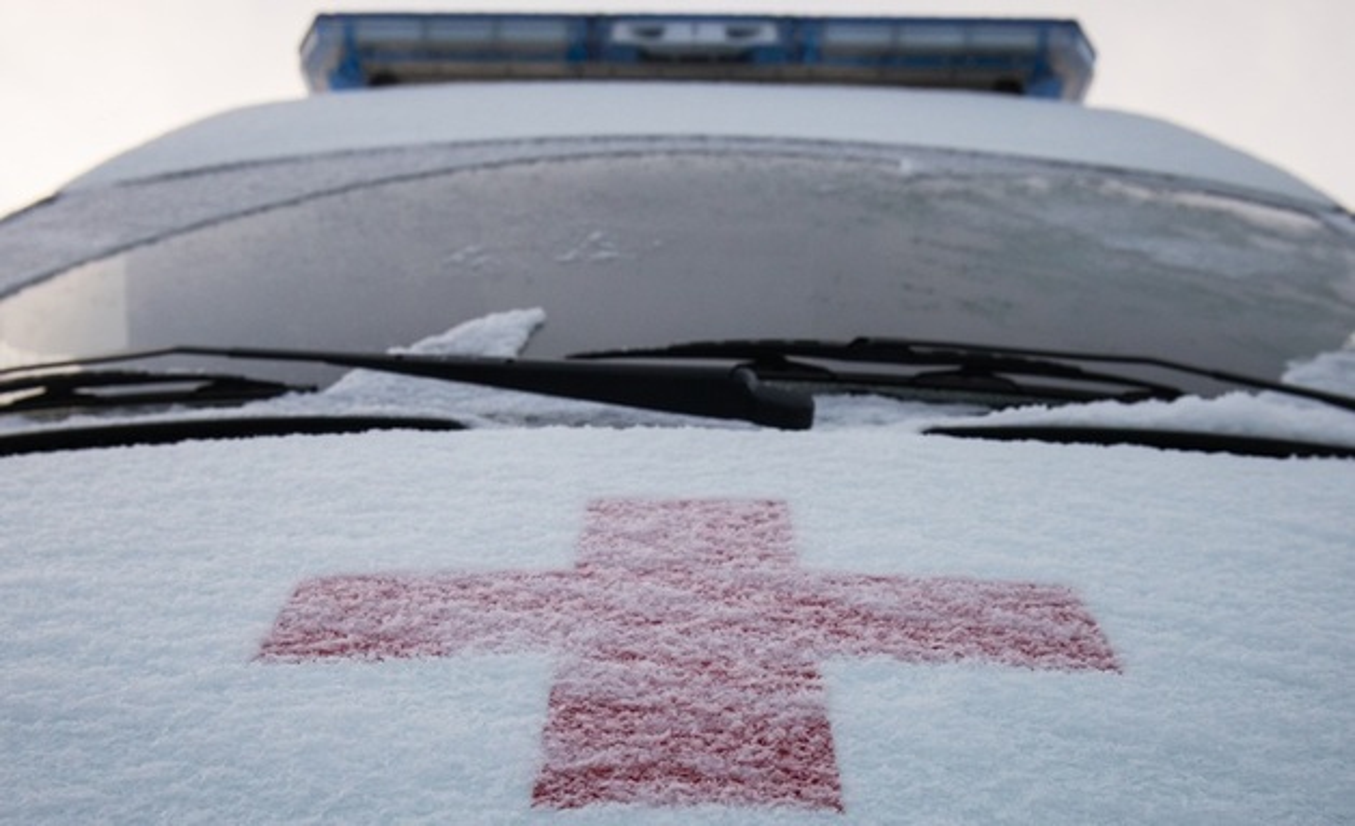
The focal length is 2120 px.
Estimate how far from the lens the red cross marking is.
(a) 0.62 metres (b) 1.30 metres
b
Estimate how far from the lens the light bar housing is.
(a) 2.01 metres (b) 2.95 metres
b
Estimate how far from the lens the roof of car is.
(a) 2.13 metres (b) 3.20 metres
a
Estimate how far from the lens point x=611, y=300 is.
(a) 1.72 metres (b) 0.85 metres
a
